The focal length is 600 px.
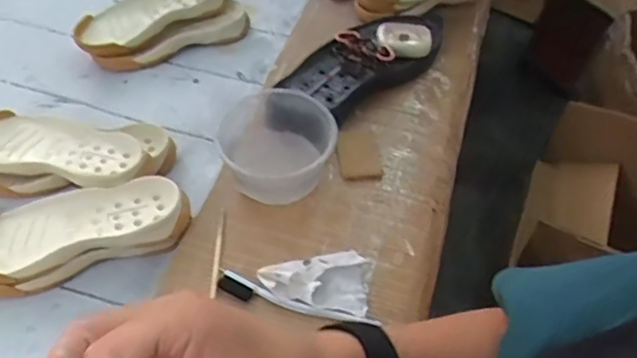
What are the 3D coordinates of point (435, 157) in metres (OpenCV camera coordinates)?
(0.150, -0.027, 0.766)

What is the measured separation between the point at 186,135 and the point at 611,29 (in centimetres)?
105.9

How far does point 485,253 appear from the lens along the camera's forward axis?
171.8cm

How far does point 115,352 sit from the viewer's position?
23.0 centimetres

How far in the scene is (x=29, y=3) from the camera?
1001mm

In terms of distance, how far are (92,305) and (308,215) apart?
0.844 feet

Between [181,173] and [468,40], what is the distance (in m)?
0.465

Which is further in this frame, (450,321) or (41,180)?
(41,180)

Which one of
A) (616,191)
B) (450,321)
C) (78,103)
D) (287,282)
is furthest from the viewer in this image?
(616,191)

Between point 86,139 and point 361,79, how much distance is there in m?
0.365

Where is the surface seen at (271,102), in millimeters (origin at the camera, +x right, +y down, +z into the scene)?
(-58, -93, 724)

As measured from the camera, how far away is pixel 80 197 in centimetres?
68.3

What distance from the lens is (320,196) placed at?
2.349 ft

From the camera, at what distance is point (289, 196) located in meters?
0.664

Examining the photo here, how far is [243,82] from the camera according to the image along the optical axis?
35.09 inches

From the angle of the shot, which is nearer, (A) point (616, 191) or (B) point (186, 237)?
(B) point (186, 237)

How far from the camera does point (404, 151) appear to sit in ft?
2.487

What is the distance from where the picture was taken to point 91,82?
859 mm

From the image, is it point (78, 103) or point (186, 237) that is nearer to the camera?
point (186, 237)

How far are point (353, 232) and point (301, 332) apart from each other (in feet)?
0.426

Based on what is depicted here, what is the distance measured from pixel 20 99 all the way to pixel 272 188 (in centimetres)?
44.0

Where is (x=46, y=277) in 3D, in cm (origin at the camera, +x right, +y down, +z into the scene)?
(-29.3, 10.6, 64.2)

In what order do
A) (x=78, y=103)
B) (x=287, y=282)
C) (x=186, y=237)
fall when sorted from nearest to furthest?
1. (x=287, y=282)
2. (x=186, y=237)
3. (x=78, y=103)
